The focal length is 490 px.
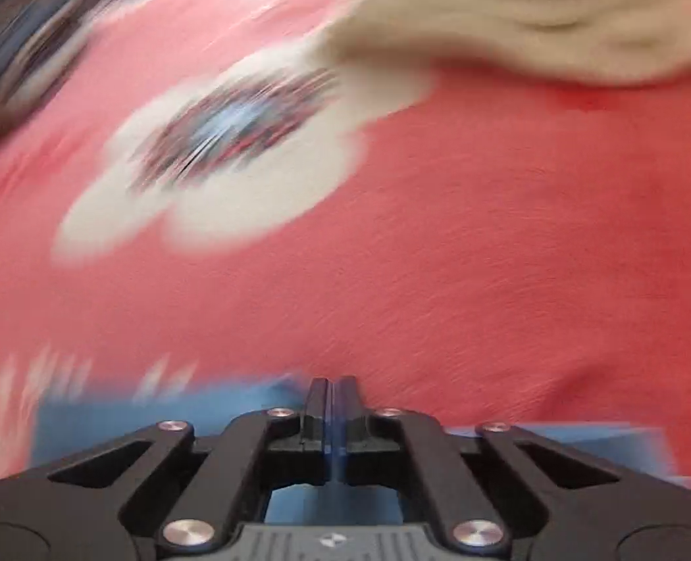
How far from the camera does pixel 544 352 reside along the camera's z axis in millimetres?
169

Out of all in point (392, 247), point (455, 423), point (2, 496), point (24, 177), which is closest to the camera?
point (2, 496)

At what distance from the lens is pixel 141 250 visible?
0.808ft

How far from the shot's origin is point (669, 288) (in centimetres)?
17.4

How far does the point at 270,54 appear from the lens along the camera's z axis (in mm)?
390

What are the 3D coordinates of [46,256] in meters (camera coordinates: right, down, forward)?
(-0.184, -0.014, 0.263)

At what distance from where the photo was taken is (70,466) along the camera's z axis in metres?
0.067

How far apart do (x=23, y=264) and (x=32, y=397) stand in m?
0.112

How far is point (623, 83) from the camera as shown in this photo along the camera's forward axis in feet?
0.890

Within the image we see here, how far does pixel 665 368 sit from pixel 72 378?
247 mm

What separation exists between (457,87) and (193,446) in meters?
0.286

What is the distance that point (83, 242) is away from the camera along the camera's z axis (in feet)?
0.864

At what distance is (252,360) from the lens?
0.619 ft

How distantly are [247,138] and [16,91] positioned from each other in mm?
338

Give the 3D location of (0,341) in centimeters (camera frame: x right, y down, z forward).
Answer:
(-19.0, 3.5, 22.2)

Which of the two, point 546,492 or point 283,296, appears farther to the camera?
point 283,296

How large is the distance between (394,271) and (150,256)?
127 millimetres

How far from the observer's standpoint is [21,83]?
42.5 centimetres

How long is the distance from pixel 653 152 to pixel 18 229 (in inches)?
16.23

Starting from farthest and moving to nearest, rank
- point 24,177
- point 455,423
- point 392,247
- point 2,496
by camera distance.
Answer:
point 24,177 → point 392,247 → point 455,423 → point 2,496

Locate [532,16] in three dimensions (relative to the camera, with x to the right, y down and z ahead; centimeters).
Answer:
(13.5, -18.7, 29.6)

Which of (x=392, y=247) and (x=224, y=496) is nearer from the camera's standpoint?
(x=224, y=496)

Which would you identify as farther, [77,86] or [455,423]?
[77,86]
